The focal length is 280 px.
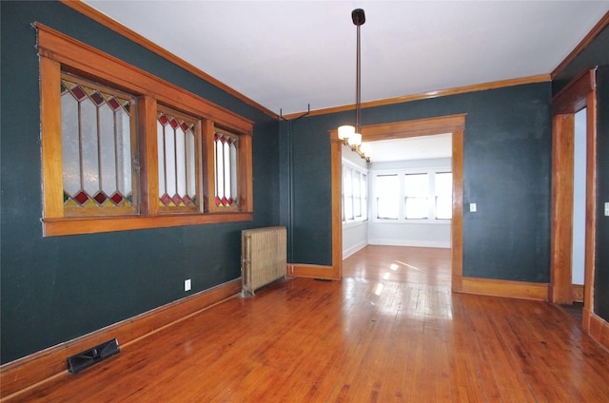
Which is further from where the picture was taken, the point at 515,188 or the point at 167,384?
the point at 515,188

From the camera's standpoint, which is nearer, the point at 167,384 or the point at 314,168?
the point at 167,384

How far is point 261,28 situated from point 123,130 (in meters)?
1.64

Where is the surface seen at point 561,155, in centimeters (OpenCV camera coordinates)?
(316, -57, 350)

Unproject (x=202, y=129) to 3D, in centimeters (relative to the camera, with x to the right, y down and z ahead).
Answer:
(-129, -91, 359)

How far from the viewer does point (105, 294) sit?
2479mm

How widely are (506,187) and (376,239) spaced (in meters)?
5.46

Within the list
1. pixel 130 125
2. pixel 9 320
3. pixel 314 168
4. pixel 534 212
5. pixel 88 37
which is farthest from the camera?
pixel 314 168

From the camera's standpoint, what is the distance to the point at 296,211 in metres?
5.10

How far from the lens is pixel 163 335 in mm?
2756

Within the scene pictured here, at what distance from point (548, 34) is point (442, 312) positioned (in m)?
3.05

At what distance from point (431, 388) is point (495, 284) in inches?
102

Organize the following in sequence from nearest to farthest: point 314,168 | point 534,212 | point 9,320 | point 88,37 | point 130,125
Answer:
point 9,320 < point 88,37 < point 130,125 < point 534,212 < point 314,168

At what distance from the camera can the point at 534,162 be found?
12.3ft

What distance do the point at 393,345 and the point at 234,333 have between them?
151cm

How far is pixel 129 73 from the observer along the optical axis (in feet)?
8.84

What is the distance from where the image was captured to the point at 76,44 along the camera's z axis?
2289mm

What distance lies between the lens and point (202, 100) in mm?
3492

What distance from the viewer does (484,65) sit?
132 inches

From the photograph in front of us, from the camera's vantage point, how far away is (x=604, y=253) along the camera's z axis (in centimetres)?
254

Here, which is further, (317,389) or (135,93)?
(135,93)

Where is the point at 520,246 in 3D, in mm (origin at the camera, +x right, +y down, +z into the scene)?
(2881, 602, 3793)

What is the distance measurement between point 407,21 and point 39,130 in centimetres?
308
